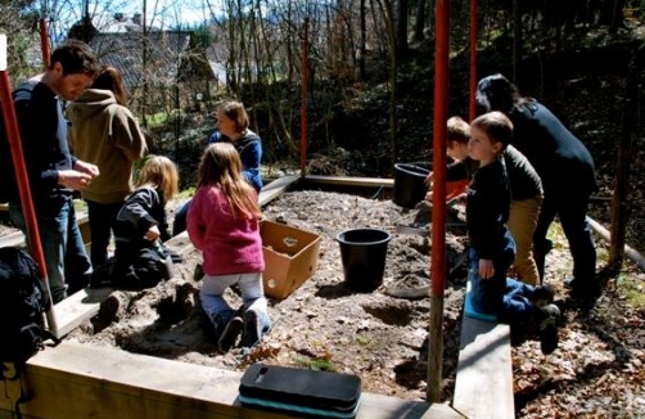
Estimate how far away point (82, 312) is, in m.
3.36
